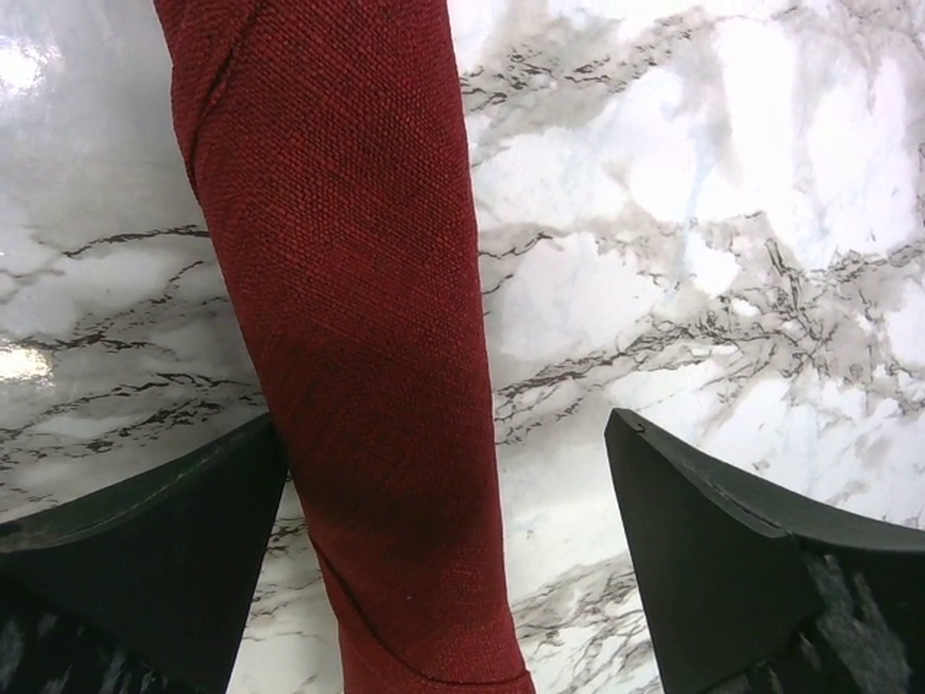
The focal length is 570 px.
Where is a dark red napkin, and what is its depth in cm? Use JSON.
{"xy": [320, 109], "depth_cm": 9.2}
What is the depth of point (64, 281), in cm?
12.0
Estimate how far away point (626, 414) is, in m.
0.140
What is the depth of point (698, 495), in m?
0.091
